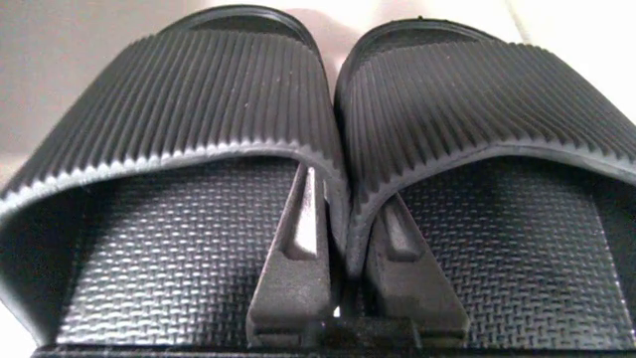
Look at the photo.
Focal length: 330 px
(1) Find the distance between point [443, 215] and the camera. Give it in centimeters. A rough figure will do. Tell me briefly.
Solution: Around 16 cm.
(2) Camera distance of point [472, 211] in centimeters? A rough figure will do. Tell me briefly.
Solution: Around 16 cm.
